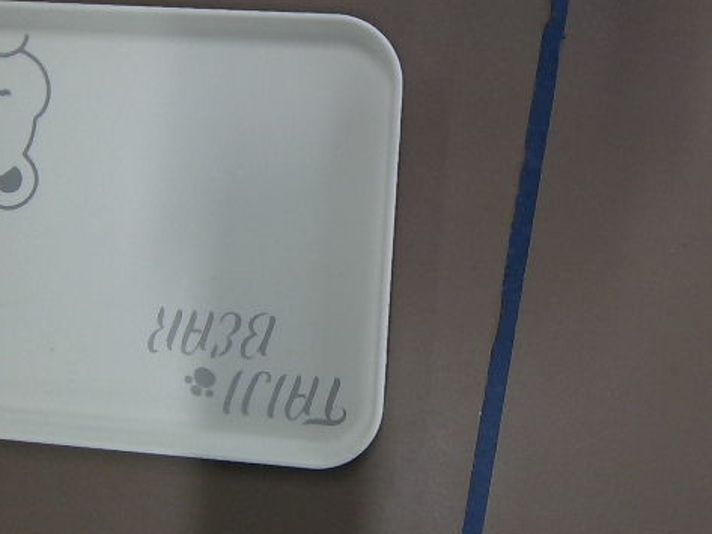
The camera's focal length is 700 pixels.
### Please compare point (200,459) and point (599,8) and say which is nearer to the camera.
point (599,8)

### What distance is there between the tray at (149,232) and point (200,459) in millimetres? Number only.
120

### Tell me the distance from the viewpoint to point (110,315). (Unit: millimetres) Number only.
370

